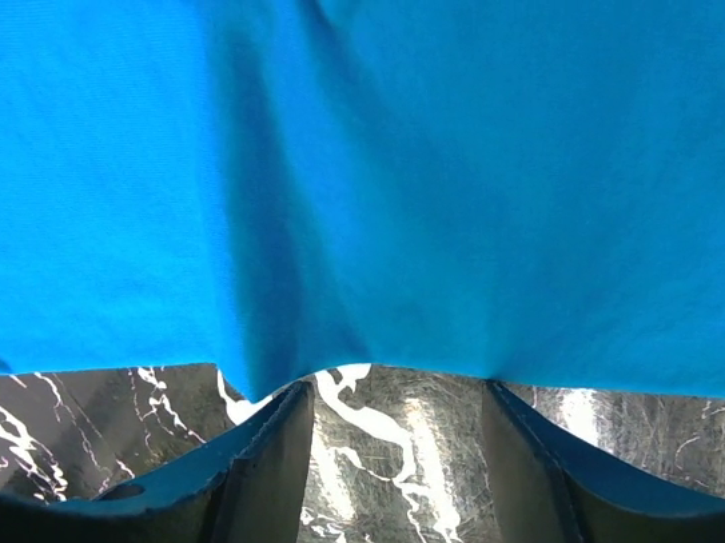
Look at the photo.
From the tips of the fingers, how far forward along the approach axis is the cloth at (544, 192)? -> 1.4 cm
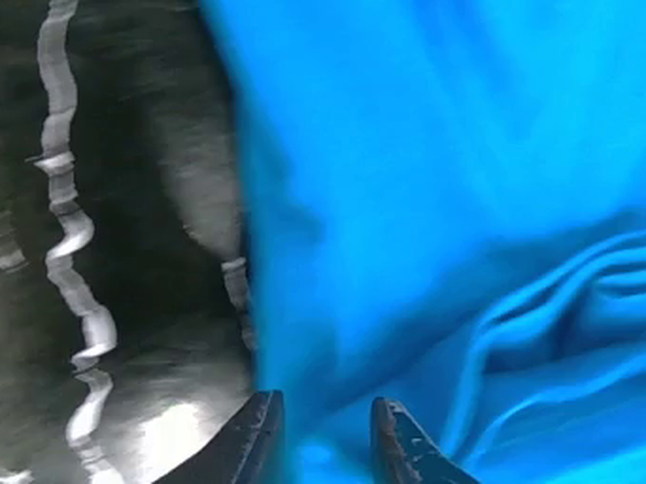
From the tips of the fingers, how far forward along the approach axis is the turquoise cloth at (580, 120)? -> 8.3 cm
